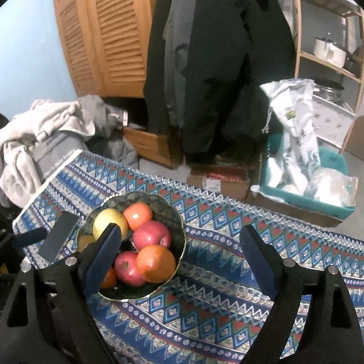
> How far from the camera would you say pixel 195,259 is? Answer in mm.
300mm from the camera.
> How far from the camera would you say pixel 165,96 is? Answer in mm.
545mm from the camera.
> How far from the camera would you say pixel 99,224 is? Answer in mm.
288mm from the camera.
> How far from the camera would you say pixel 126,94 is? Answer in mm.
734mm from the camera.
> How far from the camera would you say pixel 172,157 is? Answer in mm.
918mm from the camera.
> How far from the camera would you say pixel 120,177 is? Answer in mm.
467mm from the camera.
